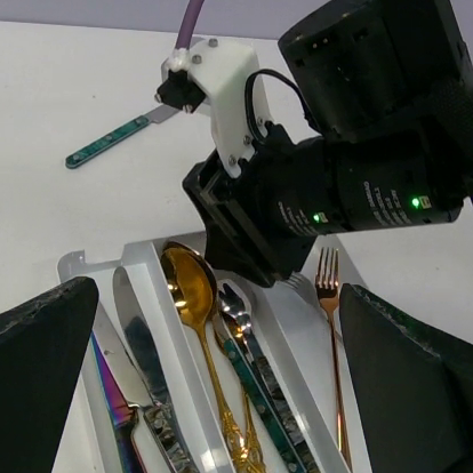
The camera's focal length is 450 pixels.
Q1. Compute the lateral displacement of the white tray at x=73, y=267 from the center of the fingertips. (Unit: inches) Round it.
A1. left: 5

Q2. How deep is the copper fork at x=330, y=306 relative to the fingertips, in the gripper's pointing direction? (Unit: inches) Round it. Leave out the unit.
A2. 5

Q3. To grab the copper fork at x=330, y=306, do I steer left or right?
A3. right

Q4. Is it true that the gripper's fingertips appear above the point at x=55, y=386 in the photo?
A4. yes

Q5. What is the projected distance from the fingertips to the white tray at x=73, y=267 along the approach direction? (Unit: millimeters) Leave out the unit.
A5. 133

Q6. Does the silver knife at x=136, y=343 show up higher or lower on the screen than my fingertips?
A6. lower

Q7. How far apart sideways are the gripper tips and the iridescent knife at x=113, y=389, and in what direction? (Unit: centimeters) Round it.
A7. left: 8

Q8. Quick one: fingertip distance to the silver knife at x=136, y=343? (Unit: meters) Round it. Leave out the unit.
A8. 0.22

